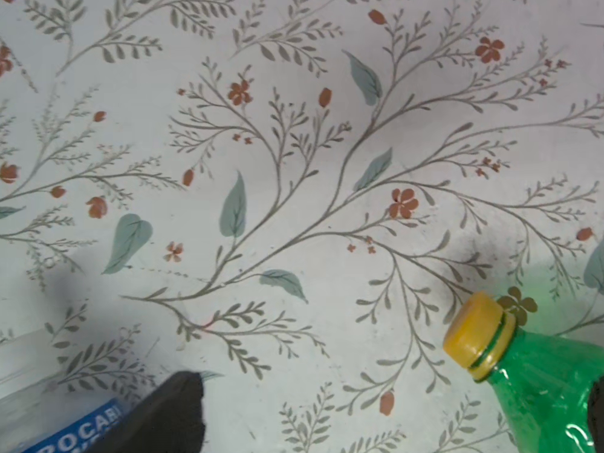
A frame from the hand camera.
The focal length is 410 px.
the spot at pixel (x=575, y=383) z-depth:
14.7cm
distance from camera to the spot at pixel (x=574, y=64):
18.3cm
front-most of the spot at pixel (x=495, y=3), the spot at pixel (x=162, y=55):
the spot at pixel (x=495, y=3)
